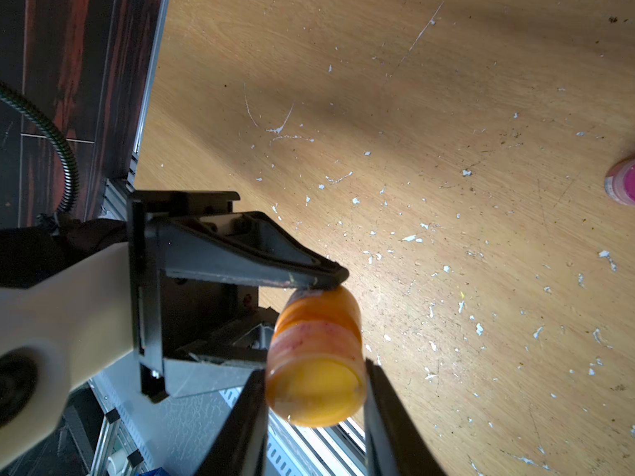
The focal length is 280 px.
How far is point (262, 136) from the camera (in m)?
0.393
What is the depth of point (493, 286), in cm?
26.3
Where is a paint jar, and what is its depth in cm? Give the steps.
Position in the image: (317, 381)
Opposite edges: (267, 361), (362, 354)
Size in the image = sqrt((362 - 267)^2 + (361 - 354)^2) = 95 px
Physical size ≈ 2.9 cm
Depth = focal length * physical size / size in the image = 280 * 2.9 / 95 = 8.5 cm
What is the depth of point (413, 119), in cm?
28.5
